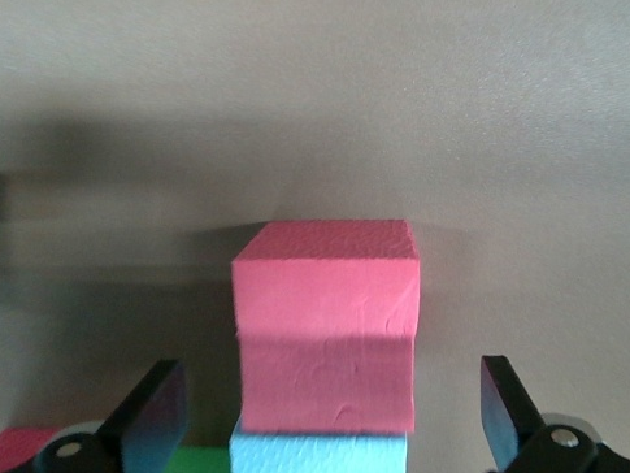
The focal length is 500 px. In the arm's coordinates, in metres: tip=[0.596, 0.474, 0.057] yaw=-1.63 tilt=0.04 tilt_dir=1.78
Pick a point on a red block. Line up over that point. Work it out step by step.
Red block: at (325, 317)
Going straight down, the gripper lands at: (333, 366)
Error right in the picture ≈ -0.001 m
Error up in the picture ≈ 0.020 m
Picture right, in the arm's axes = (cos(yaw), sin(yaw)) = (cos(-1.63), sin(-1.63)) = (-0.059, -0.998)
Picture up, in the arm's axes = (-sin(yaw), cos(yaw)) = (0.998, -0.059)
Move = error right × picture right + error up × picture up = -0.001 × (-0.059, -0.998) + 0.020 × (0.998, -0.059) = (0.020, 0.000) m
New position = tip + move = (0.596, 0.474) + (0.020, 0.000) = (0.616, 0.474) m
Distance to move = √(0.020² + 0.000²) = 0.02000 m
Lined up already (within 0.02 m)? 0.02000 ≥ 0.02, so no
